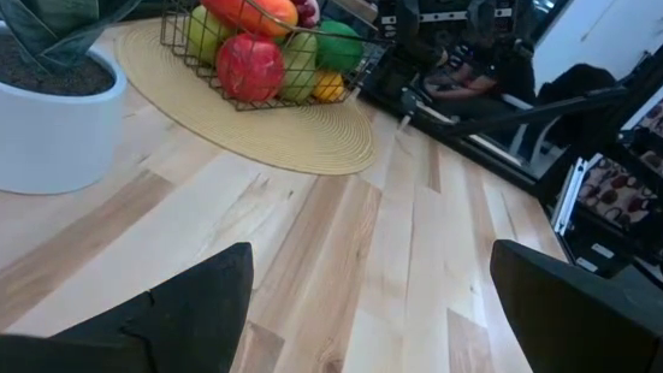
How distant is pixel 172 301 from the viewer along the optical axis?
0.071 metres

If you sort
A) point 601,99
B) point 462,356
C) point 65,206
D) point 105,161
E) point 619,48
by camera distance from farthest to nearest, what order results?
1. point 619,48
2. point 601,99
3. point 462,356
4. point 105,161
5. point 65,206

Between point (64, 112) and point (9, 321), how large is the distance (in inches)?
4.65

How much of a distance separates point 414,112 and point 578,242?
42.0 cm

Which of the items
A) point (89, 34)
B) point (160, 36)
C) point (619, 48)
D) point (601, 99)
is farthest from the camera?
point (619, 48)

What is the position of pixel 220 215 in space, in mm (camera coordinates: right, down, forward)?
(-91, 24, 322)

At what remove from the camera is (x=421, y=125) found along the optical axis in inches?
29.36

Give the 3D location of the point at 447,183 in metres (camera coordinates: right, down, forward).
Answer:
(0.179, -0.005, 0.601)

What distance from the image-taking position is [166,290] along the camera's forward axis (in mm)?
76

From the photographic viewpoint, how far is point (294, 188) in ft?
1.319

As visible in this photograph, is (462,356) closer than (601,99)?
Yes

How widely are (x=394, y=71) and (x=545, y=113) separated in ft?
0.924

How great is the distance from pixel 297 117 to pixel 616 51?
3.665m

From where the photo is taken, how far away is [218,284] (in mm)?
83

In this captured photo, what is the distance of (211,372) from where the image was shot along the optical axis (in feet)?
0.265

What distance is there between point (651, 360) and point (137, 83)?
46.0 centimetres

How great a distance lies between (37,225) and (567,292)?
283mm

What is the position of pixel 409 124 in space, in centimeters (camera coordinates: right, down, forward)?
(15.0, -11.9, 74.7)

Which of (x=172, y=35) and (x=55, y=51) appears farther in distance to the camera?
(x=172, y=35)

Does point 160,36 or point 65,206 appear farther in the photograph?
point 160,36

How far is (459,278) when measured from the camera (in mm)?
412

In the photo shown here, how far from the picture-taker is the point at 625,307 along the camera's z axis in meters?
0.065

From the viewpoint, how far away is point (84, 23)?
0.219 meters
